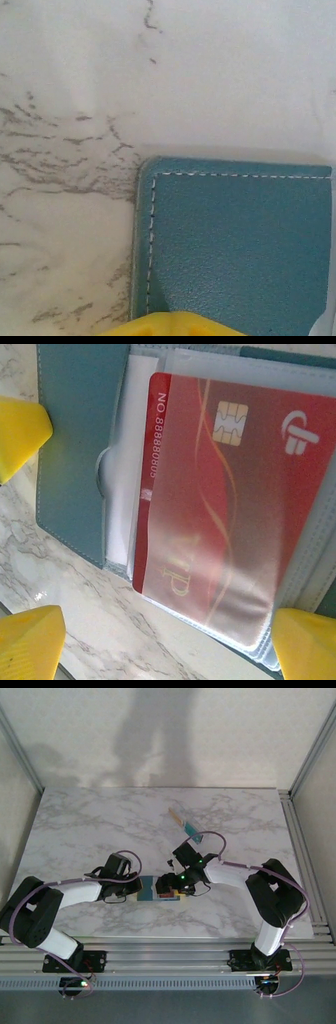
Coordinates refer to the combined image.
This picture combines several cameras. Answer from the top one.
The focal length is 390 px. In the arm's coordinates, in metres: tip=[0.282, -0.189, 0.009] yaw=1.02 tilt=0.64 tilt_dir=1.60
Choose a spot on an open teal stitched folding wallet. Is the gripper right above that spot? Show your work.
Open teal stitched folding wallet: at (237, 243)
Where the gripper would land: (169, 333)
Offset right in the picture ≈ 0.019 m
Offset up in the picture ≈ 0.021 m
Picture right, in the arm's axes = (cos(yaw), sin(yaw)) = (cos(1.02), sin(1.02)) = (0.523, 0.852)
Picture up, in the arm's axes = (-sin(yaw), cos(yaw)) = (-0.852, 0.523)
Move = offset right × picture right + offset up × picture up = 0.019 × (0.523, 0.852) + 0.021 × (-0.852, 0.523) = (-0.008, 0.027) m
Goal = tip + move = (0.282, -0.189) + (-0.008, 0.027) = (0.274, -0.162) m
Length of the move = √((-0.008)² + 0.027²) = 0.028 m
Lined up (within 0.02 m)? 0.028 ≥ 0.02, so no
